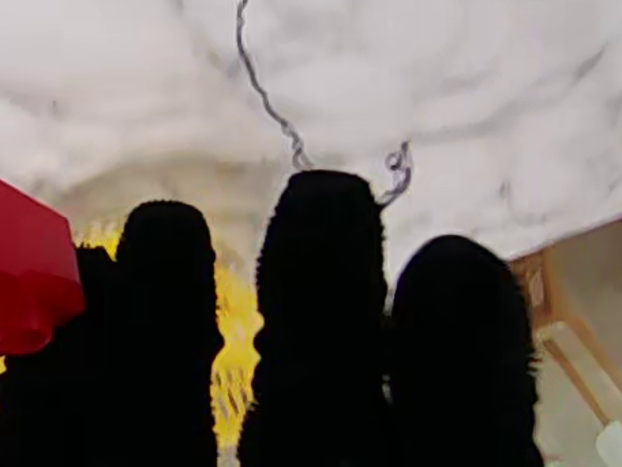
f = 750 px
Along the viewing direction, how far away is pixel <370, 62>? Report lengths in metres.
0.244 m.

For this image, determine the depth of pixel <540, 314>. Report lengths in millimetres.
803 mm.

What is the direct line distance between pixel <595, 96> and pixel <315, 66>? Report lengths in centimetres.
12.9 cm.

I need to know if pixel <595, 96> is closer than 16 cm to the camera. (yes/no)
No.

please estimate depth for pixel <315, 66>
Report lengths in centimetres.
23.5 cm.

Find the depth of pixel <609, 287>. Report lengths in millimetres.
810 mm.

